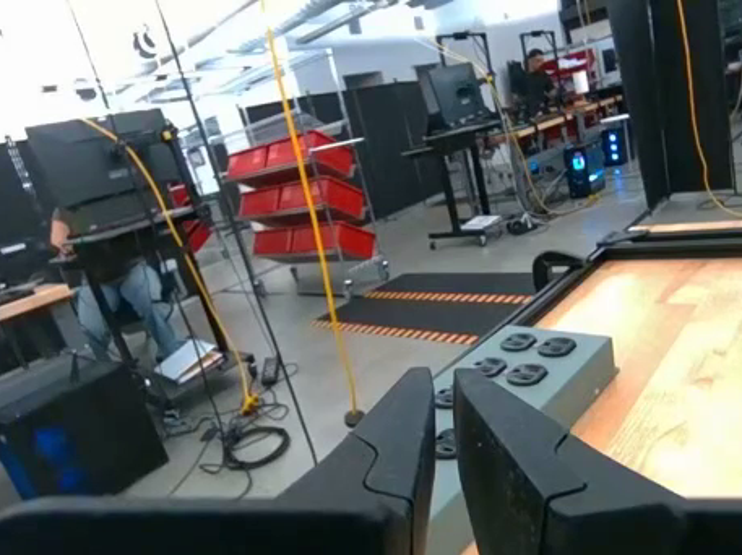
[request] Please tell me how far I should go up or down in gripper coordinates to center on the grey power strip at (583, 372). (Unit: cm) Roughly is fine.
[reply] down 15
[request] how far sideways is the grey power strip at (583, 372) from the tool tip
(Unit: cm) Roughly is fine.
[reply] right 13
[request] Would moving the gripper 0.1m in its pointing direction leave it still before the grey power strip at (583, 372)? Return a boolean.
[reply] True
